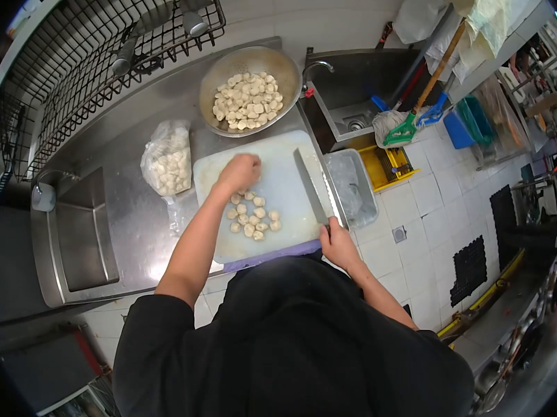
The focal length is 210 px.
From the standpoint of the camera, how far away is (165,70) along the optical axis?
21.06 inches

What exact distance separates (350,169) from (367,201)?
0.187 m

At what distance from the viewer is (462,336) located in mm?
896

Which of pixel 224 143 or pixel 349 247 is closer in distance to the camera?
pixel 349 247

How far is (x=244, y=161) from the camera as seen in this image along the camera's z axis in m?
0.495

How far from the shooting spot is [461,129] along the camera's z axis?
1294mm

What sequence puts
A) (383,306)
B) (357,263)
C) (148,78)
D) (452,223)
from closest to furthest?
(383,306) → (357,263) → (148,78) → (452,223)

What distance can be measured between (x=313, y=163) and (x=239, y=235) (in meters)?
0.310

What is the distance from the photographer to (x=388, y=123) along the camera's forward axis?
796 millimetres

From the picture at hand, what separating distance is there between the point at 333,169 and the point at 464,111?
1.515 meters

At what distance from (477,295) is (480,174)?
48.00 inches

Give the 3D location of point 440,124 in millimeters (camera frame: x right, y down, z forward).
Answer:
(1579, -808, 1520)

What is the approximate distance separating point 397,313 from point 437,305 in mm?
1581

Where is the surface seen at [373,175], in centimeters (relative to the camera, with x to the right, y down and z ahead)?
(67.3, -23.1, 139.6)

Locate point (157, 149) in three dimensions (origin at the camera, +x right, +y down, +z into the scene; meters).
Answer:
(-0.377, -0.178, 0.566)

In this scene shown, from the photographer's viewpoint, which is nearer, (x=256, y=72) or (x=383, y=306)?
(x=383, y=306)

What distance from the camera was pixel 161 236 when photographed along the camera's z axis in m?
0.658

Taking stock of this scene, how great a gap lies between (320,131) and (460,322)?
1.950 metres

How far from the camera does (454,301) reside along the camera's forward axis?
132.8 cm

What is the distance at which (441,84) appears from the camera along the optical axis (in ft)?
2.275

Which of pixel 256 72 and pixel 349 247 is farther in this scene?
pixel 256 72

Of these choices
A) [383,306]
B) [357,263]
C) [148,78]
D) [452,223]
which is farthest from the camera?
[452,223]

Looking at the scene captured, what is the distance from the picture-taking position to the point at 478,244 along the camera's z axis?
1.373m
